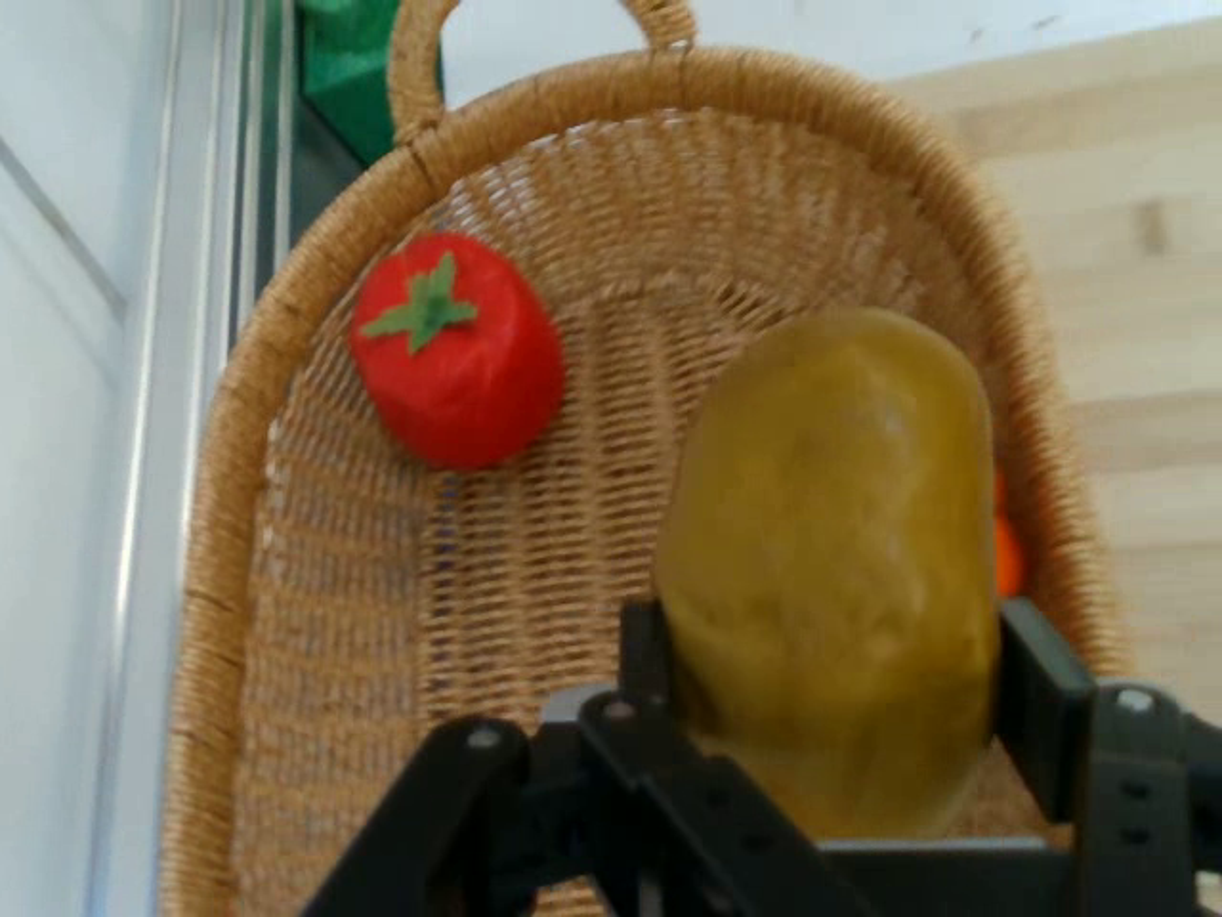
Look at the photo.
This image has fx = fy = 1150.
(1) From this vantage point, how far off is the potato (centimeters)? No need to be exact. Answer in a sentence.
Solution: The potato appears at a camera distance of 16 cm.
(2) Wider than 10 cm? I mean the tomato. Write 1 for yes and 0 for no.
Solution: 0
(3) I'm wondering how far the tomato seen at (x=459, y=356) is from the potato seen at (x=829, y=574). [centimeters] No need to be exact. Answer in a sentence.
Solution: The tomato lies at a distance from the potato of about 23 cm.
